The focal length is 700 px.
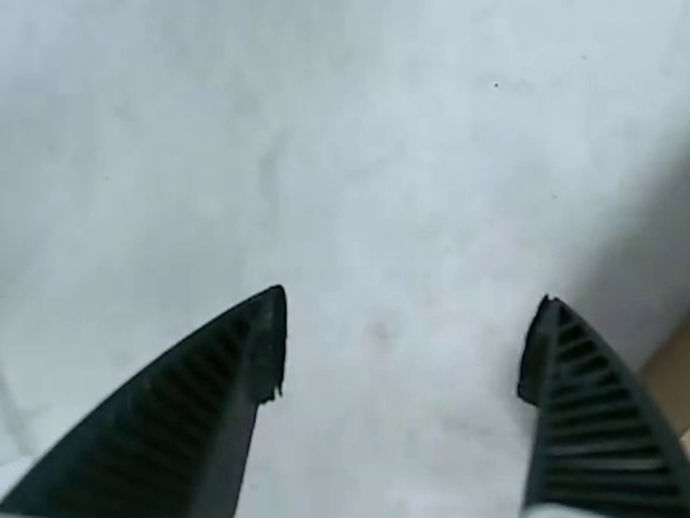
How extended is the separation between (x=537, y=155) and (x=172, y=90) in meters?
0.136

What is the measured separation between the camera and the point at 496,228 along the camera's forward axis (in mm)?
250

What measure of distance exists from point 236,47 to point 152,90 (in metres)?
0.036

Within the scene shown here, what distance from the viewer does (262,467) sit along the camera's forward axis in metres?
0.255

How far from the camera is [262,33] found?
257mm

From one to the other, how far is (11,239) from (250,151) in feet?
0.319

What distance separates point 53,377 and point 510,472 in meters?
0.172

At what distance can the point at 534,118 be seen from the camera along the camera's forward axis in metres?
0.250

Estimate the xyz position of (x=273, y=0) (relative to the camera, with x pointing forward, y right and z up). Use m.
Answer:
(0.257, -0.026, 0.096)

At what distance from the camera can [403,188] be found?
0.252 m

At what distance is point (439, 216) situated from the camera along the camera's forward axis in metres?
0.251

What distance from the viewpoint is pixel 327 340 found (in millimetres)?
253

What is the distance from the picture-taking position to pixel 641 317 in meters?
0.249

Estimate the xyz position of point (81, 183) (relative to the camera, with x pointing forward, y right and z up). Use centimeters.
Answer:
(26.2, -9.9, 2.8)

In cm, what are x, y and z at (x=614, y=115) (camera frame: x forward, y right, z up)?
(24.9, 9.6, 5.1)

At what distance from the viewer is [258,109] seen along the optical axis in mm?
256

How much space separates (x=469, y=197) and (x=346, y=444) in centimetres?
9.9

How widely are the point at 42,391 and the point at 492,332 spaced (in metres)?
0.169
